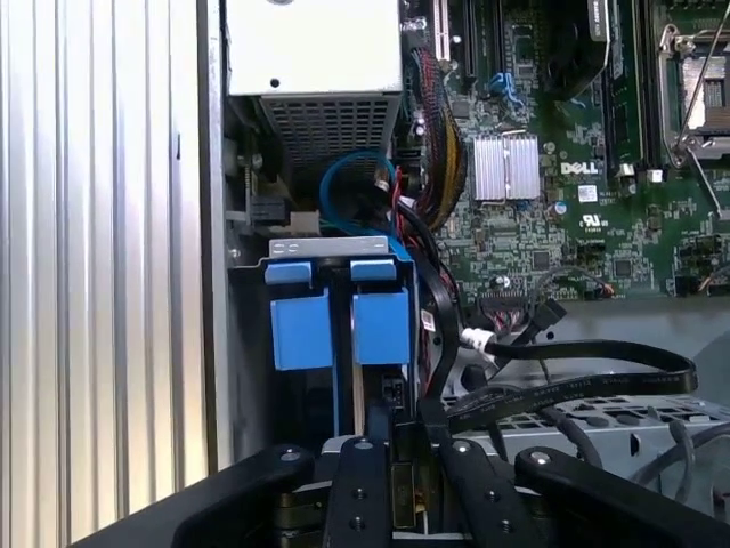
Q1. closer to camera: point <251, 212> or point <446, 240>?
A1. Point <251, 212>

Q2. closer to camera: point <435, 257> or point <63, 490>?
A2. Point <435, 257>

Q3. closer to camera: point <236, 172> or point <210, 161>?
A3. Point <210, 161>

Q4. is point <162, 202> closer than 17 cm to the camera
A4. No

